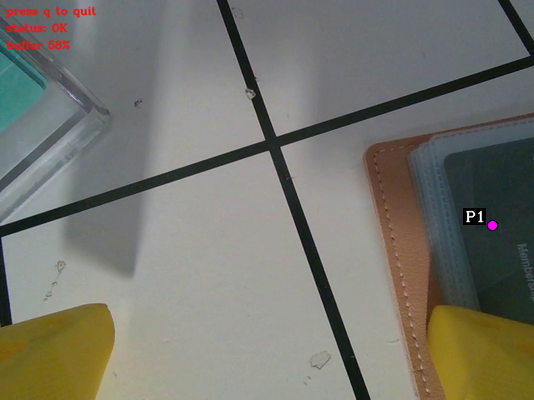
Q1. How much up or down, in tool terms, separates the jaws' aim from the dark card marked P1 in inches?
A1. 1.0 in up.

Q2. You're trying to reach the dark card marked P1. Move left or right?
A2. Right.

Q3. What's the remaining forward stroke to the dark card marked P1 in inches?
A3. Approx. 0.5 in.

